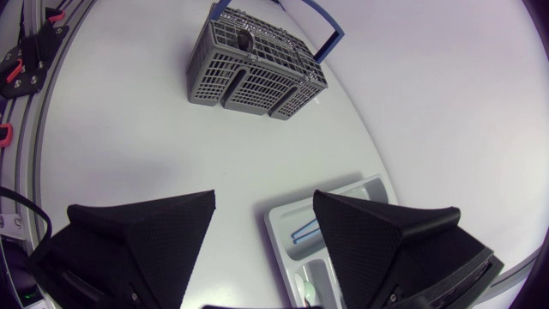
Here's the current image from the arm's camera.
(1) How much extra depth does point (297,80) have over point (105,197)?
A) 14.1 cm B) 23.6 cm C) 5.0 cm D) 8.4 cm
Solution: A)
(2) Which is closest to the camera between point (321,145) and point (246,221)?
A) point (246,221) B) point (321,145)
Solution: A)
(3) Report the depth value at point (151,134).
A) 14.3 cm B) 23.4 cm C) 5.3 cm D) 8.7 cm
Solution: B)
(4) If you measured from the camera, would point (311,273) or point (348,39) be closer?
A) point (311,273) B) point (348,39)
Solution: A)
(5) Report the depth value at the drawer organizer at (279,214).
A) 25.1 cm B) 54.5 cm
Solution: A)
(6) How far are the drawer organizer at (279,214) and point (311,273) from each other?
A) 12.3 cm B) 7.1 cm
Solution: A)
